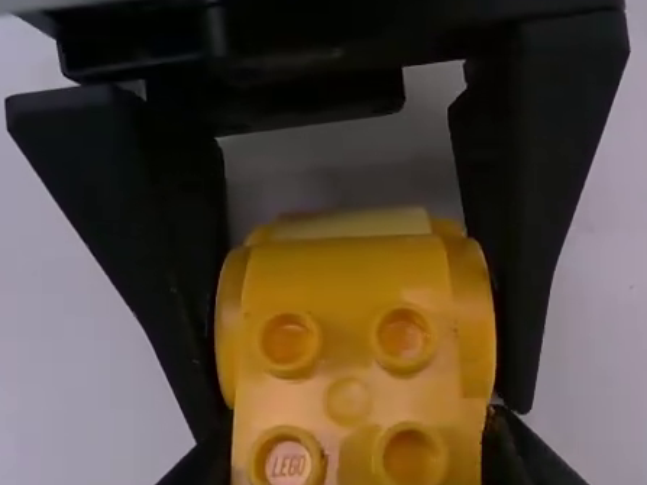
Operator: Can you tell how far the spot at (382, 259) is from the camera in inches? Roughly is fine. Say it as you would aloud.
Robot: three inches
Operator: Compare the spot at (271, 345) with the spot at (133, 320): which one is closer to the camera?
Robot: the spot at (271, 345)
Operator: Is the spot at (216, 71) less than 2 inches out from the lens? Answer yes or no.
Robot: no
